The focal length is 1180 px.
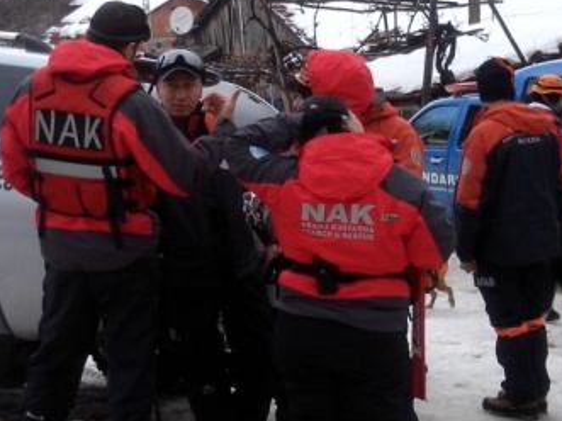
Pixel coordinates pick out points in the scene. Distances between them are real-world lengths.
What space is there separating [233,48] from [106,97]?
2617cm

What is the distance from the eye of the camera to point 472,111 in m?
12.2

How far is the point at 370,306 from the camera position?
13.6 ft

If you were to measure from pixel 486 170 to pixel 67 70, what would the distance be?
8.61 feet

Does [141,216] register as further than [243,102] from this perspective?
No

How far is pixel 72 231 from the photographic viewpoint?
4.54 meters

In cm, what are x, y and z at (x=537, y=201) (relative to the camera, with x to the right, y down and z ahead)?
(135, -5, 626)

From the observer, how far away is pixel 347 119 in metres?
4.32

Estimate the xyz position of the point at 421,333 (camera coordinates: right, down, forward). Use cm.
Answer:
(62, 54, 522)

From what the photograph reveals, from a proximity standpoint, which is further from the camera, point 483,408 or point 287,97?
point 287,97

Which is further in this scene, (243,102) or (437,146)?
(437,146)

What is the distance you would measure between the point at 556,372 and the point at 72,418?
313 centimetres

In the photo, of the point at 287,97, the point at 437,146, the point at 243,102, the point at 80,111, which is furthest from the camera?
the point at 287,97

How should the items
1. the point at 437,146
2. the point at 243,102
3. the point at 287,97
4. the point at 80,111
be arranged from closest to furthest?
the point at 80,111, the point at 243,102, the point at 437,146, the point at 287,97

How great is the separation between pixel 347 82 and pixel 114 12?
0.98 metres

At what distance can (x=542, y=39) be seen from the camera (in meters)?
24.3

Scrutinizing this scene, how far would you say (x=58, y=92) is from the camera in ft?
14.7

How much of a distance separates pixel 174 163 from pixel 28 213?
0.96 metres

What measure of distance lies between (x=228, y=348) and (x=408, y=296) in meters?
1.28

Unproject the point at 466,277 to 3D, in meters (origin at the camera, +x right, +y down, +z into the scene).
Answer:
(1.75, 0.63, 11.26)

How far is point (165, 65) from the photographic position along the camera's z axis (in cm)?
518

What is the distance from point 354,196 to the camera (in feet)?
13.5

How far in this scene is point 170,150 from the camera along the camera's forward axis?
447cm
